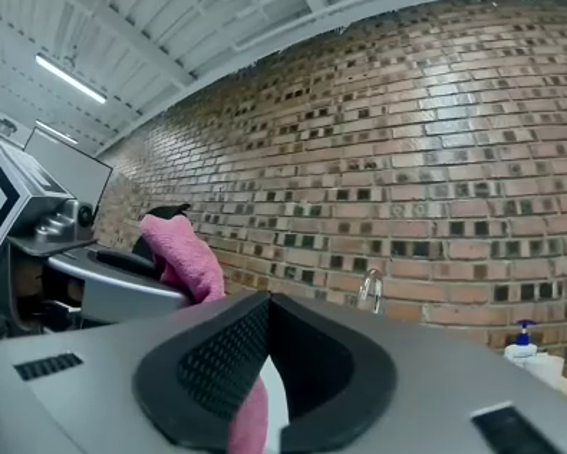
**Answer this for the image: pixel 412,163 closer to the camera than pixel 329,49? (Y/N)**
Y

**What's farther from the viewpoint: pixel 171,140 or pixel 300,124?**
Pixel 171,140

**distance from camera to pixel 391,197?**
Roughly 681 millimetres

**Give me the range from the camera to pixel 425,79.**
Roughly 680 millimetres

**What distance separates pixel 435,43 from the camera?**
Roughly 671 millimetres

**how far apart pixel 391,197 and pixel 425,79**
Roughly 556 millimetres

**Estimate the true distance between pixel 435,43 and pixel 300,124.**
Roughly 787 millimetres

